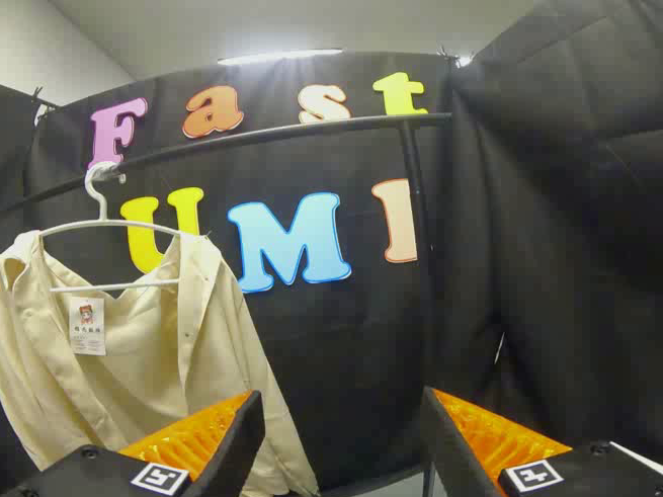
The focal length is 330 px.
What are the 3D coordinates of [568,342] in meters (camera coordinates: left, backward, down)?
(-0.597, -0.623, 0.265)

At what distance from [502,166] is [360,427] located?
3.718 feet

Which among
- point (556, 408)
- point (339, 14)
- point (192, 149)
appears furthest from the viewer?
point (339, 14)

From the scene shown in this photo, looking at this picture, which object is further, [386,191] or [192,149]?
[386,191]

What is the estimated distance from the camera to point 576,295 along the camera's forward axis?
0.619 m

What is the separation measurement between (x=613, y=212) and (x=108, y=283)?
141.9cm

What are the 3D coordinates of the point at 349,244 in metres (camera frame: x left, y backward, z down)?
(-0.055, -0.977, -0.014)

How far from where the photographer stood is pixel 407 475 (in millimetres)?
1063

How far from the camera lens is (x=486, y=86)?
91.5cm

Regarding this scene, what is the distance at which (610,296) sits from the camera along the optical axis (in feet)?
1.691

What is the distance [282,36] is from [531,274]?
2.464 metres

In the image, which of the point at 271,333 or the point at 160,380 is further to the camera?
the point at 271,333

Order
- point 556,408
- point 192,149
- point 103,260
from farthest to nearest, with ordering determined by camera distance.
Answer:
point 103,260
point 556,408
point 192,149

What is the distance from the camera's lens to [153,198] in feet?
3.064

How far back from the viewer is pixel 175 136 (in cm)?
96.4

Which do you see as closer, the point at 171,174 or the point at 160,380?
the point at 160,380

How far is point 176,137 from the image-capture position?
3.164 ft

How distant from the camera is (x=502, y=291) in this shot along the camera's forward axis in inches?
35.87

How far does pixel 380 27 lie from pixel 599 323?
244.6 centimetres

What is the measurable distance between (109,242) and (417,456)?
1521 millimetres

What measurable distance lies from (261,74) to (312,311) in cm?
96.2

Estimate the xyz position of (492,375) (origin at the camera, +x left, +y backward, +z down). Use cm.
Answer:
(-57.8, -97.8, 51.4)

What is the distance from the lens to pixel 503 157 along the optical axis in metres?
0.894
